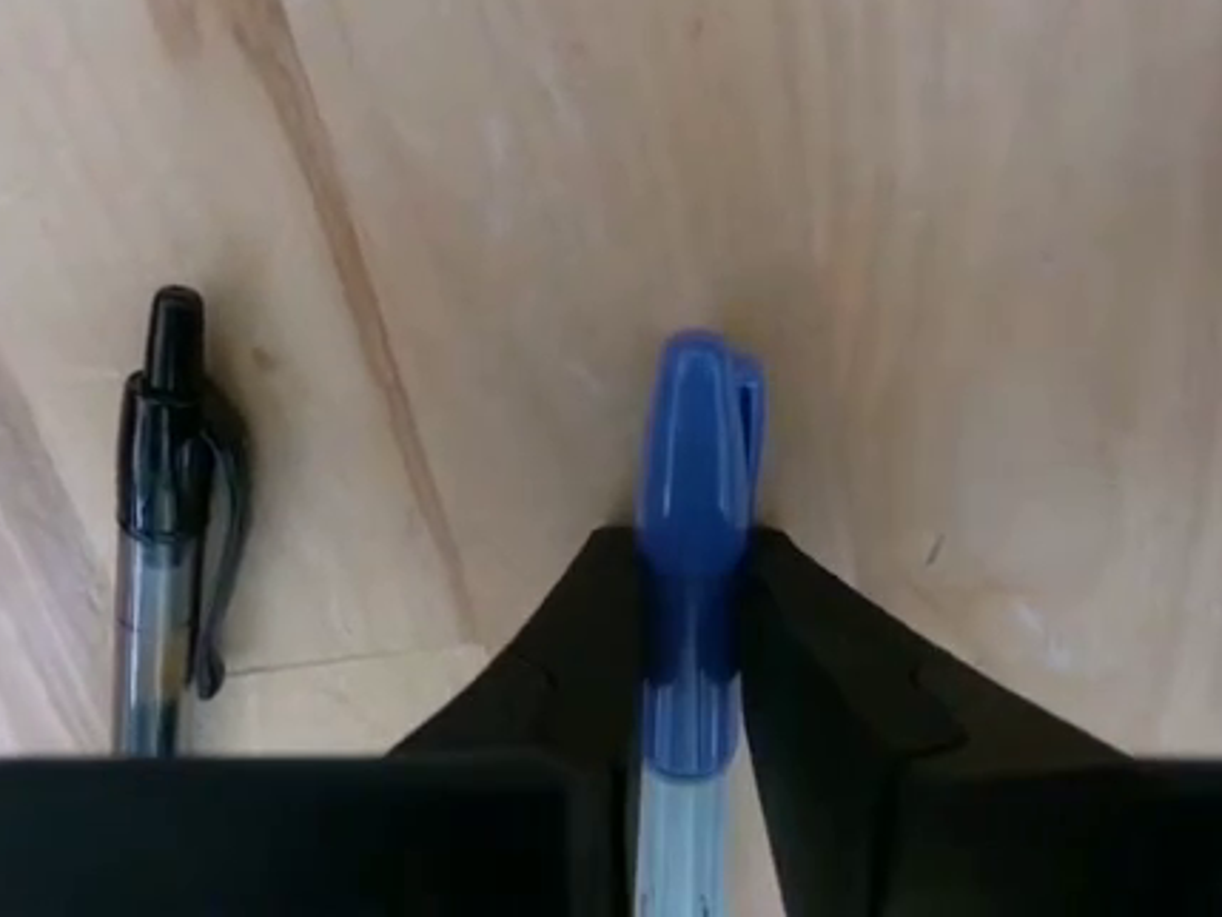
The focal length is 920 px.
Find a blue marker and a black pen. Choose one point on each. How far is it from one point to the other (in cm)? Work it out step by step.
Blue marker: pixel (705, 448), depth: about 9.4 cm
Black pen: pixel (183, 448), depth: about 10.2 cm
Difference in the image plane: about 5.7 cm
Depth difference = 10.2 - 9.4 = 0.8 cm
Straight-line distance = sqrt(difference in the image plane^2 + depth difference^2) = sqrt(5.7^2 + 0.8^2) = 5.8 cm
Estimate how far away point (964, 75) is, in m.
0.084
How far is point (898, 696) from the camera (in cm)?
6.6
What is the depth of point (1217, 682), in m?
0.108
